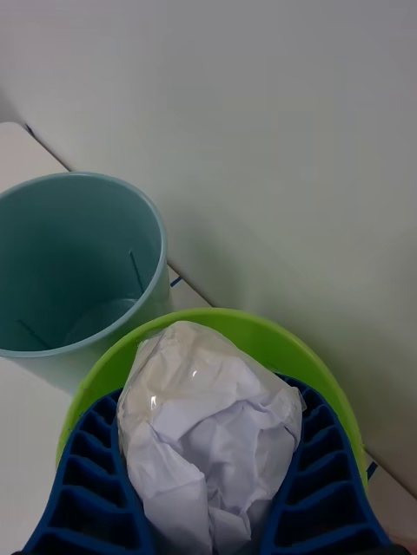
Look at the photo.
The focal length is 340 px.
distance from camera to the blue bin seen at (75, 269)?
39.3 centimeters.
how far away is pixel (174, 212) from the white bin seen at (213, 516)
I can't find the white bin in this picture.
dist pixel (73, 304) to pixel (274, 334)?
28.6 centimeters.
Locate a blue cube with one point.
I can't see the blue cube here.
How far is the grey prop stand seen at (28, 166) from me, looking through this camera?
I can't spot any grey prop stand.
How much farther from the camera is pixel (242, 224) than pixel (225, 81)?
8.3 centimeters.
